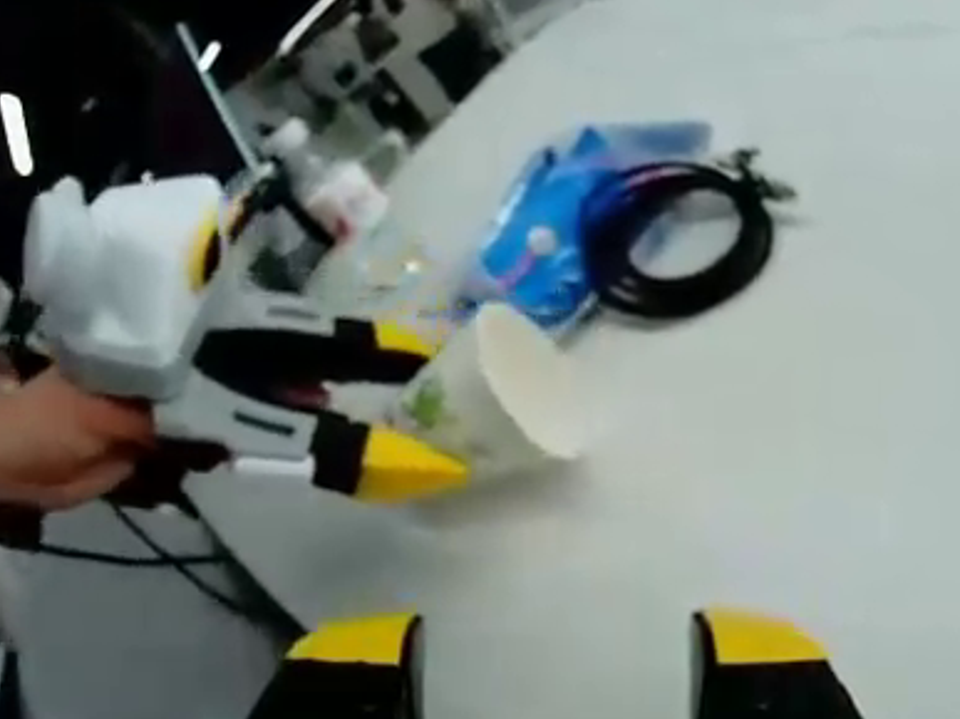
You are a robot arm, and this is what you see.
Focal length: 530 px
> What's the minimum gripper opening that fits around the paper cup? Tell me briefly.
Approximately 0.066 meters.
> What's the z-distance of the paper cup from the camera? Tell me briefly.
Roughly 0.198 meters from the viewpoint.
> How far does the camera sit from the blue plastic packet? Tell me briefly.
Around 0.302 meters.
